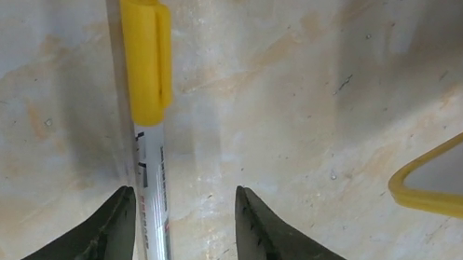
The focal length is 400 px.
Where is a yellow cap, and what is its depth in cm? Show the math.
Position in the image: (144, 12)
Opposite edges: (126, 59), (171, 55)
Apparent size = sqrt((171 - 126)^2 + (59 - 55)^2) = 45 px
True size: about 1.4 cm
Distance = focal length * true size / apparent size = 400 * 1.4 / 45 = 12.4 cm
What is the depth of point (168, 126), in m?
0.150
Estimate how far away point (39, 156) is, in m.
0.138
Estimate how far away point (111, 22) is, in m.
0.123
